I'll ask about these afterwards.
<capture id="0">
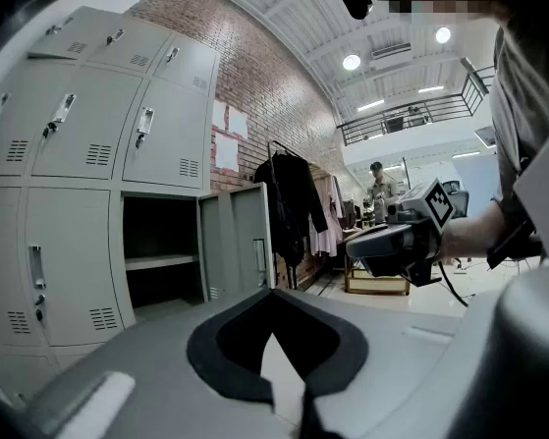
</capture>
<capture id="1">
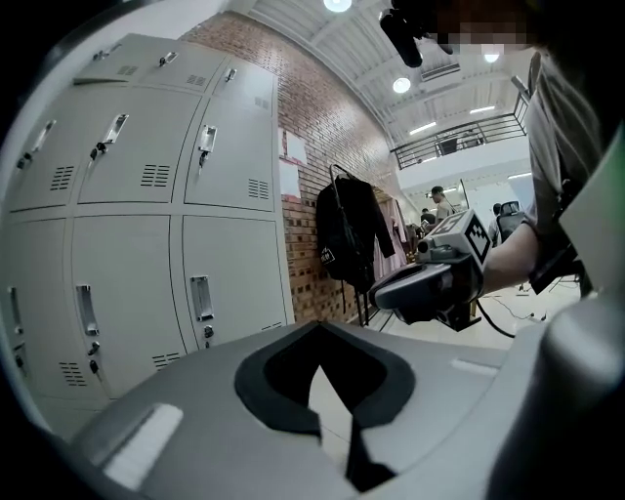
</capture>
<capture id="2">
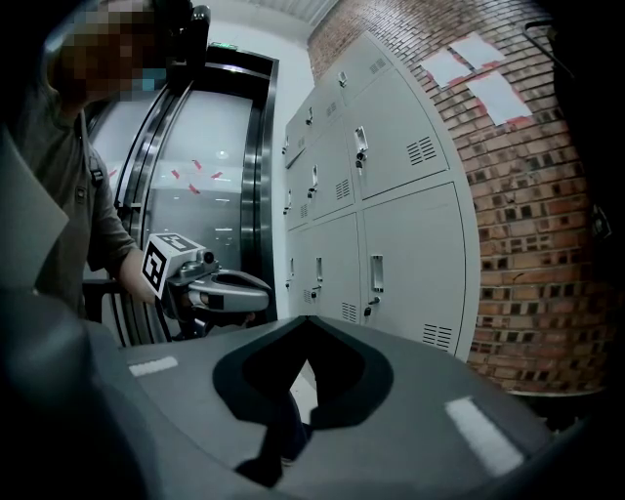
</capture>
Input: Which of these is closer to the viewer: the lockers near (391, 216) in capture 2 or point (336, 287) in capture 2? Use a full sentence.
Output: Of point (336, 287) in capture 2 and the lockers near (391, 216) in capture 2, the one nearer the lens is the lockers near (391, 216) in capture 2.
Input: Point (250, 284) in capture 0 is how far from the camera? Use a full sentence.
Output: The distance from the camera to point (250, 284) in capture 0 is 414mm.
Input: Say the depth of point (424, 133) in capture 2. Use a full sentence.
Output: The distance between the lens and point (424, 133) in capture 2 is 261mm.
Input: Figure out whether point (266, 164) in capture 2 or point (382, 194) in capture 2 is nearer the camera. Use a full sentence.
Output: Weighing point (382, 194) in capture 2 against point (266, 164) in capture 2 for camera distance, the nearer is point (382, 194) in capture 2.
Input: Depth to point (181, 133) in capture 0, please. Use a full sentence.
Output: Point (181, 133) in capture 0 has a depth from the camera of 430mm.
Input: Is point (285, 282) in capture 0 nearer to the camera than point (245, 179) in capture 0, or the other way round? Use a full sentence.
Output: Of point (245, 179) in capture 0 and point (285, 282) in capture 0, nearest the camera position is point (245, 179) in capture 0.
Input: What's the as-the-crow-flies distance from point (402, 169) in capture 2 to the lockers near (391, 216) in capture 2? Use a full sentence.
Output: Point (402, 169) in capture 2 and the lockers near (391, 216) in capture 2 are 130mm apart.
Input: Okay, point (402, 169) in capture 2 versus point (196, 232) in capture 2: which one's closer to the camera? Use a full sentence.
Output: Of point (402, 169) in capture 2 and point (196, 232) in capture 2, the one in front from the camera's view is point (402, 169) in capture 2.
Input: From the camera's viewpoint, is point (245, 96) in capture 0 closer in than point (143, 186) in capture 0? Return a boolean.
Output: False
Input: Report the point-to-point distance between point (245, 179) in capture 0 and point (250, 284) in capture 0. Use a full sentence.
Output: The distance of point (245, 179) in capture 0 from point (250, 284) in capture 0 is about 942mm.
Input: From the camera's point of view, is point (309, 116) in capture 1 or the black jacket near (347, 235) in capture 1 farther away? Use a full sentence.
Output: Looking at the black jacket near (347, 235) in capture 1 and point (309, 116) in capture 1, the one further back is point (309, 116) in capture 1.
